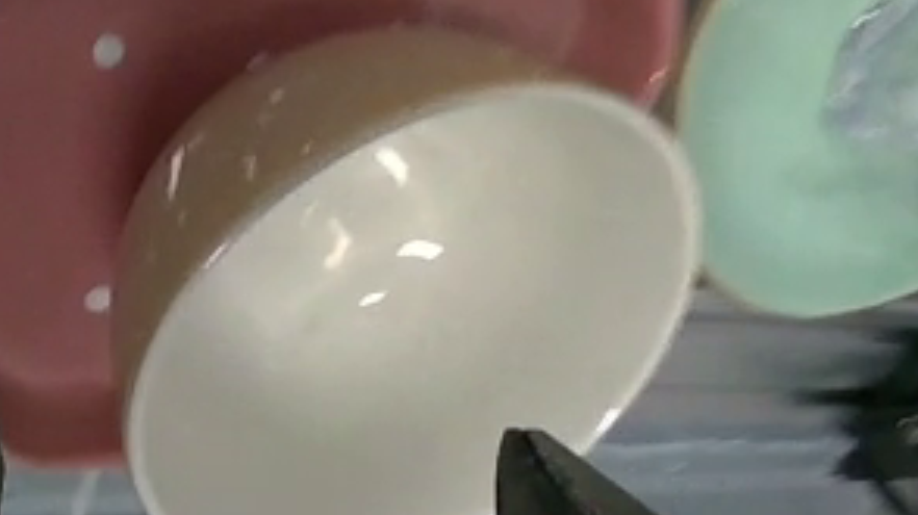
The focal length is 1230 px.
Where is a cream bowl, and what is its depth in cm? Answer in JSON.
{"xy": [410, 245], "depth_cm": 27.1}
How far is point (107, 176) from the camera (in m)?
0.252
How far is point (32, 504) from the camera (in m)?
0.316
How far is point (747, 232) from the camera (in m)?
0.337
